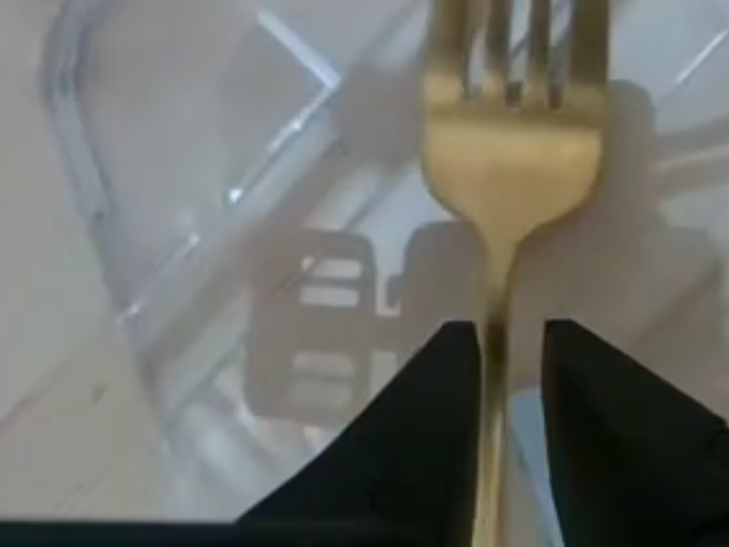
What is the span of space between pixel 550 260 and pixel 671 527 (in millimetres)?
66

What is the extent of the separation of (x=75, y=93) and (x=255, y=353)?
52mm

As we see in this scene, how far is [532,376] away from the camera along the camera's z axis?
0.128 meters

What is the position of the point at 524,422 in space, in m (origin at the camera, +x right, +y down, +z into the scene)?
(0.025, 0.023, 0.128)

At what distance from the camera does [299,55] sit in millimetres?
130

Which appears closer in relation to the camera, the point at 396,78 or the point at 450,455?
the point at 450,455

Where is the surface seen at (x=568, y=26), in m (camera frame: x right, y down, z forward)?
(0.029, -0.035, 0.115)

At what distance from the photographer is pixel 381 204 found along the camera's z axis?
0.130 m

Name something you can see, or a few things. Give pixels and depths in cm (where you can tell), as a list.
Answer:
- clear bin (191, 124)
- gold fork (514, 160): 11.4 cm

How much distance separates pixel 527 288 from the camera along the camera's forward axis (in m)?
0.127

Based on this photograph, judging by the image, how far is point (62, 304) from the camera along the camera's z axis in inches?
5.66

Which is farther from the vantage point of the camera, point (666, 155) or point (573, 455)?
point (666, 155)

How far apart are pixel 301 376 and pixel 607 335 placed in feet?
0.159

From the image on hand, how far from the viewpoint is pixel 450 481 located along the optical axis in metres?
0.066

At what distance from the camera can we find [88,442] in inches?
5.74

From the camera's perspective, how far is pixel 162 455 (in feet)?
0.470

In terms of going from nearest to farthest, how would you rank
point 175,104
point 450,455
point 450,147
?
point 450,455, point 450,147, point 175,104

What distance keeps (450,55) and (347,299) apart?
0.041 metres
